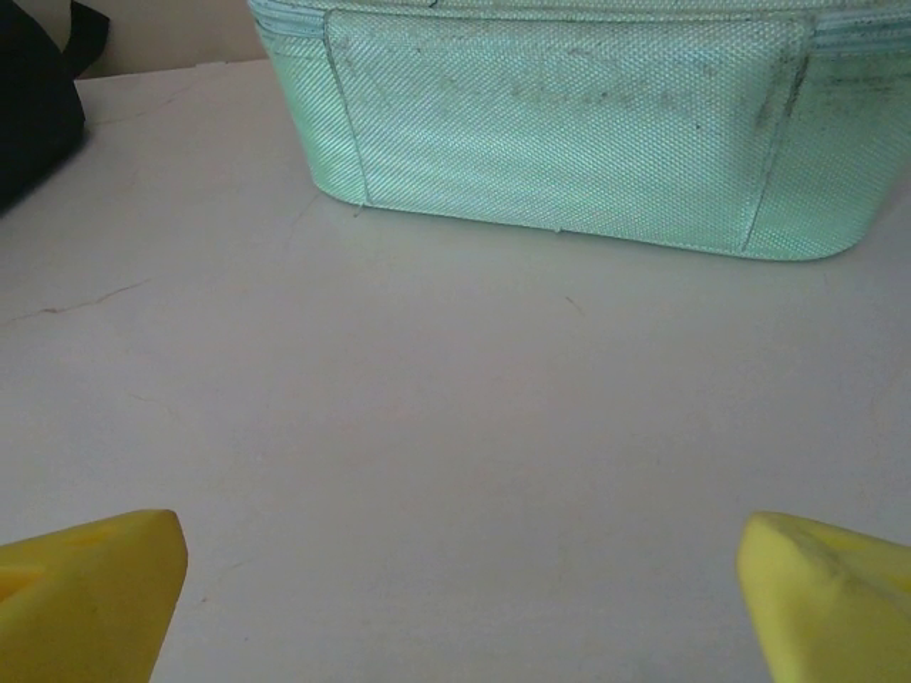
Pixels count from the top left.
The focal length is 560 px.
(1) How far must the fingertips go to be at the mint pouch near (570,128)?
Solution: 15.2 cm
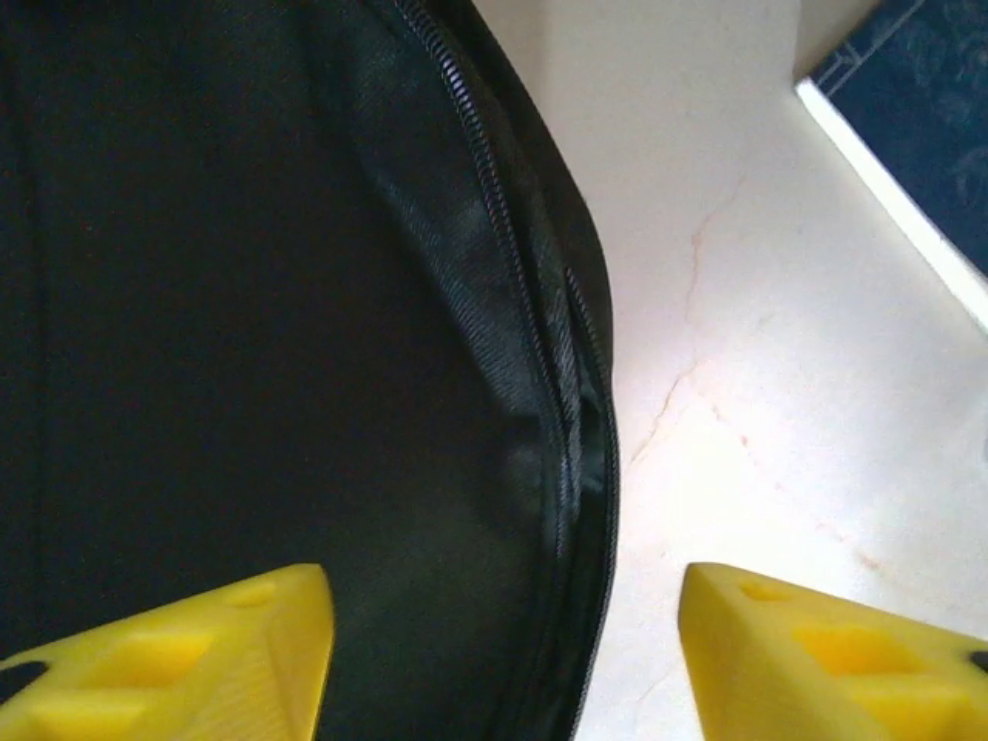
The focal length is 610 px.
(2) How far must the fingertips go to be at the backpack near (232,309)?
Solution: 13.6 cm
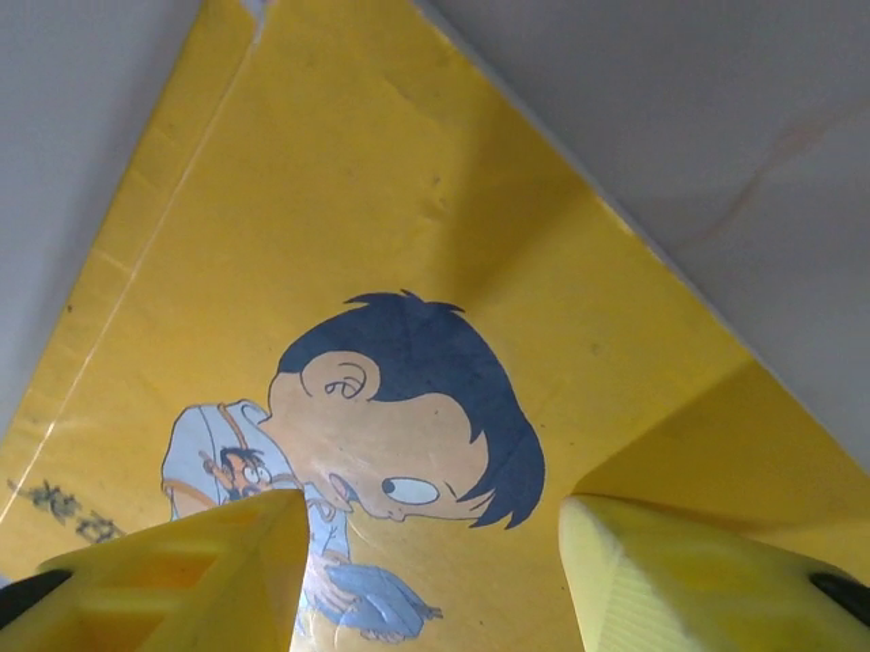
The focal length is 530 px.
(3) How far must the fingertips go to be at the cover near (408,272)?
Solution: 4.4 cm
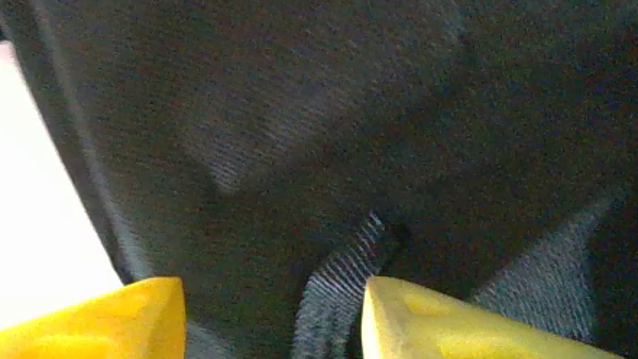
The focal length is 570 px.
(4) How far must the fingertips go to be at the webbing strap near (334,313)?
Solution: 1.5 cm
